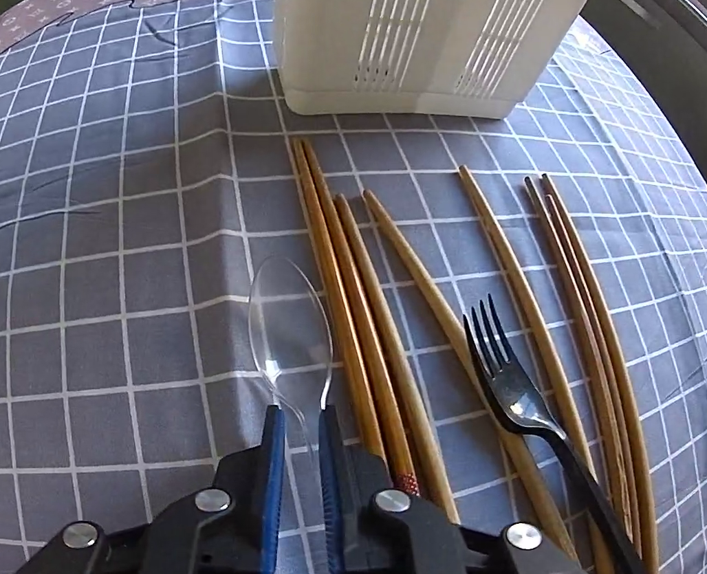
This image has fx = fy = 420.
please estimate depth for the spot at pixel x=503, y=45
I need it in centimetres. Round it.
about 17 centimetres

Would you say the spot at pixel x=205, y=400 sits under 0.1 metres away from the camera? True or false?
false

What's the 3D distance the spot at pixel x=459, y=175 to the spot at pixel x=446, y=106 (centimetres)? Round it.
about 4 centimetres

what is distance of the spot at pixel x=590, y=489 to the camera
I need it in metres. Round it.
about 0.14 metres

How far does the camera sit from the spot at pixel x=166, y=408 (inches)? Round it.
about 5 inches

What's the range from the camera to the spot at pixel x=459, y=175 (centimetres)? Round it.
about 20 centimetres

